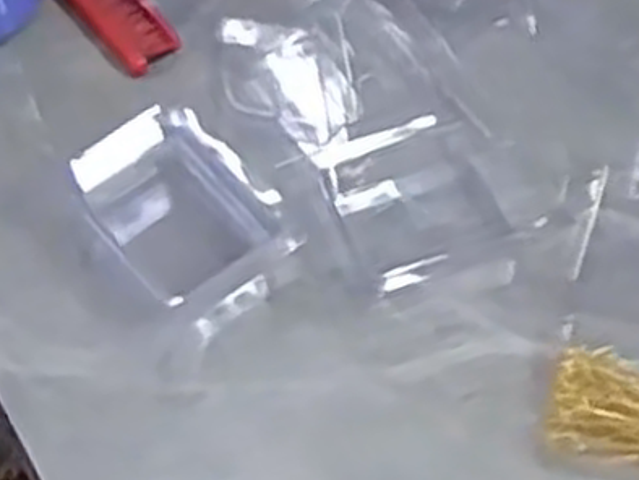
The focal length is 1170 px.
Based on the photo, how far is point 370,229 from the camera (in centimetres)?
49.8

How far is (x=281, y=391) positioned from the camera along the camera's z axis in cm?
45.7

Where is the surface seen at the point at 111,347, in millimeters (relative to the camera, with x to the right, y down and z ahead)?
(-84, 44, 467)

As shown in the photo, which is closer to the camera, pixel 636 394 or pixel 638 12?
pixel 636 394

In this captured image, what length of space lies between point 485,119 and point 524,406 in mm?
140

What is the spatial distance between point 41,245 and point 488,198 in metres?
0.191

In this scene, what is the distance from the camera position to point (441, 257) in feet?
1.617

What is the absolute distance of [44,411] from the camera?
0.453 meters

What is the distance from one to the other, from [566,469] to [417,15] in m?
0.228

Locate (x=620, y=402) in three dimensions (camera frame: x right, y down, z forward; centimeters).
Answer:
(11.3, 6.2, 44.8)

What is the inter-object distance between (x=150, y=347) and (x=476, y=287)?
5.35 inches

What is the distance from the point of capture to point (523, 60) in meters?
0.550

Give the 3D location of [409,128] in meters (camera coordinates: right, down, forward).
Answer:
(0.039, -0.049, 0.516)

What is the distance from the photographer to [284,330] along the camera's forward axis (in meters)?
0.474

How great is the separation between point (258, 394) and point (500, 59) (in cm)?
20.4

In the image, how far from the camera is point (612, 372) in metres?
0.454

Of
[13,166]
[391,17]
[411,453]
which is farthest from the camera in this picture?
[391,17]

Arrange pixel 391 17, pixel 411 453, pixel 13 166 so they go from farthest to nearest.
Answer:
pixel 391 17 > pixel 13 166 > pixel 411 453

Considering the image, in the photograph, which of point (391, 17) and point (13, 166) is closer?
point (13, 166)

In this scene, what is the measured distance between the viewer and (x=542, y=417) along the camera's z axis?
450 mm

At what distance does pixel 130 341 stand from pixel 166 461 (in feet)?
0.176

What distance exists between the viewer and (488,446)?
446 millimetres
